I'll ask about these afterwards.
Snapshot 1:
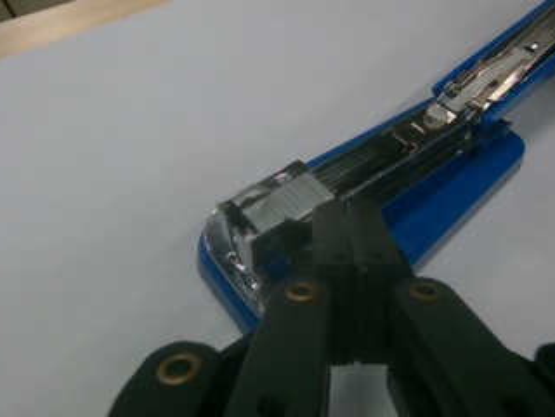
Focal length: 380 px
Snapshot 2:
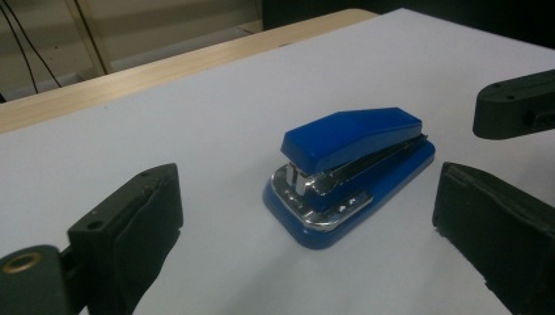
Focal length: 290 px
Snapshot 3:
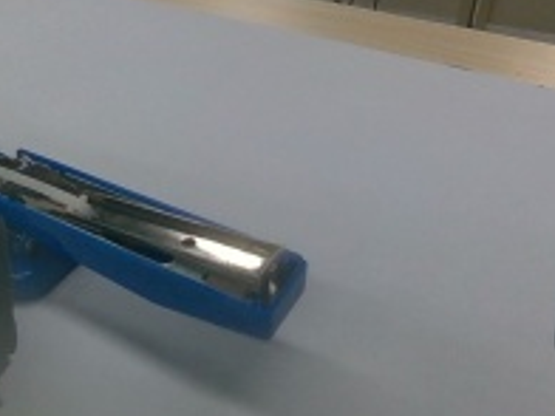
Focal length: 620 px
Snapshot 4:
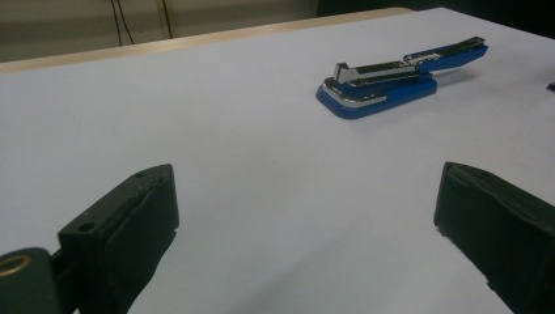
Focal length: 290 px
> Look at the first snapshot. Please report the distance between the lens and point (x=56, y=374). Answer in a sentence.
That's 4.5 inches.
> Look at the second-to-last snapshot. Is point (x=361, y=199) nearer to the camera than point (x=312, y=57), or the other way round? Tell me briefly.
point (x=361, y=199)
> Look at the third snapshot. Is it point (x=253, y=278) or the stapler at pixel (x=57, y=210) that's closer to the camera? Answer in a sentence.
It's point (x=253, y=278).
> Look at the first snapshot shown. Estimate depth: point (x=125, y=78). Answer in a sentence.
I'd say 8.0 inches.
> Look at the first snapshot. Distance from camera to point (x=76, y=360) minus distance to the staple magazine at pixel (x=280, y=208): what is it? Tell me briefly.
1.1 inches more distance.
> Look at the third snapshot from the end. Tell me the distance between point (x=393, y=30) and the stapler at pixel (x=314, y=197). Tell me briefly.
About 14.3 inches, straight-line.
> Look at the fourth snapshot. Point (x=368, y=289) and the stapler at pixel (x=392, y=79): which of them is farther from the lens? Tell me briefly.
Looks like the stapler at pixel (x=392, y=79).
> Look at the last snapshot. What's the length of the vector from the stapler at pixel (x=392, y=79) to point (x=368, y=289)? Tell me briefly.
Roughly 8.4 inches in a straight line.
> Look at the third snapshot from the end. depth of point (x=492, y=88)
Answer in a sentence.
I'd estimate 5.4 inches.
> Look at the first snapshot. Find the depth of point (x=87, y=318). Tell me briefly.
4.9 inches or so.
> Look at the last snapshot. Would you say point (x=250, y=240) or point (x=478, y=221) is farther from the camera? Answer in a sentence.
It's point (x=250, y=240).
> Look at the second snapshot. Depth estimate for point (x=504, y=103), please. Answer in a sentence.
I'd estimate 5.0 inches.
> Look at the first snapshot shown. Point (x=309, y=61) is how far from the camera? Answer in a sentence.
It's roughly 8.2 inches from the lens.
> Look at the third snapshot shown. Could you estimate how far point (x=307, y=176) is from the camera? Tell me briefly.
Roughly 10.1 inches from the viewpoint.
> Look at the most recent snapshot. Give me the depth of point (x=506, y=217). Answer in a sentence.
It's about 2.6 inches away.
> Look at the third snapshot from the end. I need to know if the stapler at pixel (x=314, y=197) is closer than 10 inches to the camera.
yes
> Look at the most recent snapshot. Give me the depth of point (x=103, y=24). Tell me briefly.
46.6 inches.
